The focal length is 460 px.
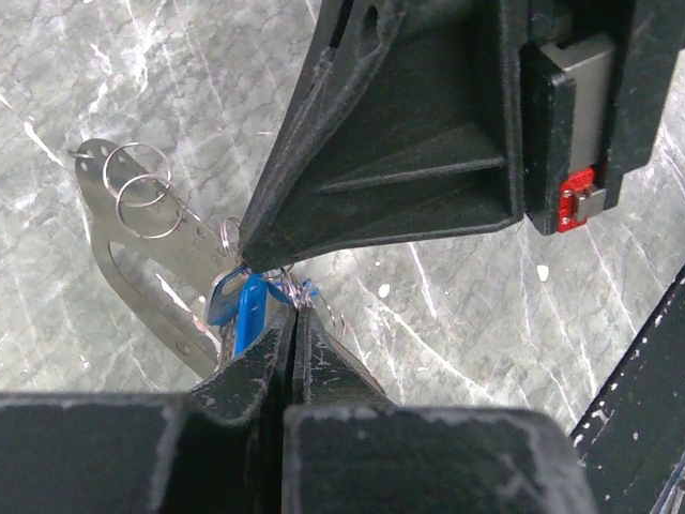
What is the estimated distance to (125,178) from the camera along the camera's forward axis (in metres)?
0.23

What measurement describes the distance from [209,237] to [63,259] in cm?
6.8

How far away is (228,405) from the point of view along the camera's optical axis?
72 mm

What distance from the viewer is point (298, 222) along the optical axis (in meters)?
0.13

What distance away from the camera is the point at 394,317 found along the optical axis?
252 mm

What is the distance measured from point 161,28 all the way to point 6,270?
153 millimetres

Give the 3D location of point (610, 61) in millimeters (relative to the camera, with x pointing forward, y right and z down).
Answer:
(85, 48, -35)

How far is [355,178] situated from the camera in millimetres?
119

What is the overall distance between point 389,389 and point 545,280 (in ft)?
0.40

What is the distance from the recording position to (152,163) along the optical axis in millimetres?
232

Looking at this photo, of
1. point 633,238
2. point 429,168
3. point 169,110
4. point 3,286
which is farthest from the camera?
point 633,238

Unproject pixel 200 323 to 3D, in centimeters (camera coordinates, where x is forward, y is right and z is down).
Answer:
(22.0, -6.9, 3.2)

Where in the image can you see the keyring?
(187,239)

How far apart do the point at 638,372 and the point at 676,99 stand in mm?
222

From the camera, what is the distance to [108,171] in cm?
22.3

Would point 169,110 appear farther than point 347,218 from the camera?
Yes

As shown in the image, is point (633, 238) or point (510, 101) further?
point (633, 238)

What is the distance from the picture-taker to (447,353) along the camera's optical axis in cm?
25.6
